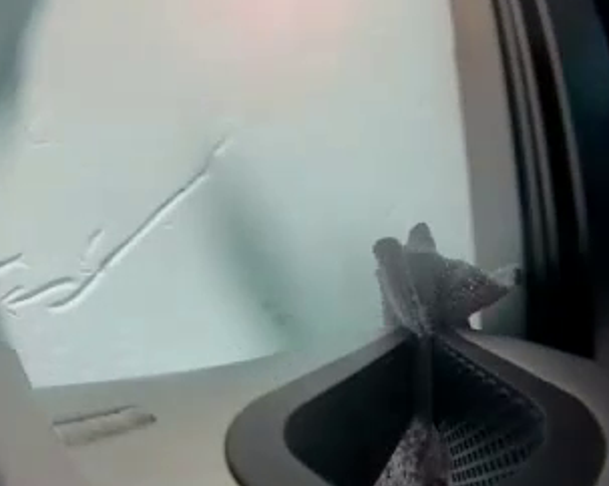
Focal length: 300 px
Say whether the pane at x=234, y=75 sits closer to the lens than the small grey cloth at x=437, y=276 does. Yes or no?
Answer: no
